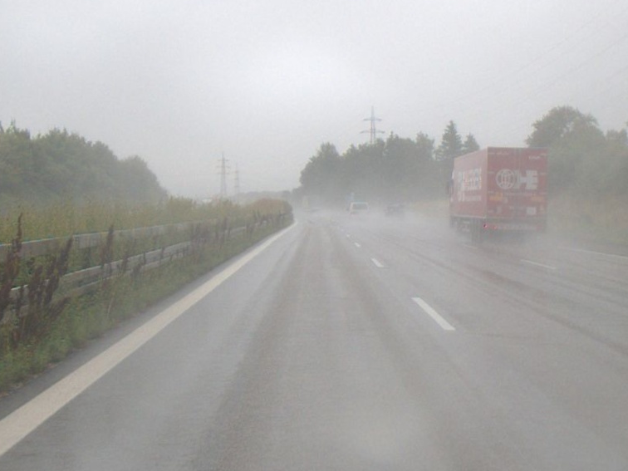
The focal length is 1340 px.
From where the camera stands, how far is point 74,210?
66.3 ft

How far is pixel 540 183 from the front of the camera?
5619cm

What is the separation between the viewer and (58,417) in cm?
989

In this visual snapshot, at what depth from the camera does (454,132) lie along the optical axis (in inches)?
2218

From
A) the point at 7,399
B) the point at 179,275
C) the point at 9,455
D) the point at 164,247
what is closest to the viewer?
the point at 9,455

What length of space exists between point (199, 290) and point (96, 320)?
8681 mm

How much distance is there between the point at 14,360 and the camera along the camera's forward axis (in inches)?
475

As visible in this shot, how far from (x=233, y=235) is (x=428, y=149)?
49.0 feet

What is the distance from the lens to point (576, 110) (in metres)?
55.7

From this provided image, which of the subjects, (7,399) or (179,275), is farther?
(179,275)

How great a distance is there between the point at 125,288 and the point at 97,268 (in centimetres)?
85

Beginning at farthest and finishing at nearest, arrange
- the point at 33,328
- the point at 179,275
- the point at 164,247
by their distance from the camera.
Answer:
the point at 164,247 > the point at 179,275 > the point at 33,328

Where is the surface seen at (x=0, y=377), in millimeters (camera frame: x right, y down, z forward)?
(-2532, 1093, 10951)

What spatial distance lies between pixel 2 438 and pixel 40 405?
1533mm

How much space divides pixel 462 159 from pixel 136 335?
4121cm

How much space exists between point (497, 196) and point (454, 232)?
2328mm

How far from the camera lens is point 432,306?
20.7 meters

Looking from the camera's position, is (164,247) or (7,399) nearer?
(7,399)

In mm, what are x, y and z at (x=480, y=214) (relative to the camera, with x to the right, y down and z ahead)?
(7027, -836, 56356)

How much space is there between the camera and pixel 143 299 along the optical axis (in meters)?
20.2

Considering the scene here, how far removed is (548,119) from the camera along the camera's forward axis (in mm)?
55937

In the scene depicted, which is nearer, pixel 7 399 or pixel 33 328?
pixel 7 399

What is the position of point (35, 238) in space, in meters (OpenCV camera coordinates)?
(-3.42, 0.04, 16.62)
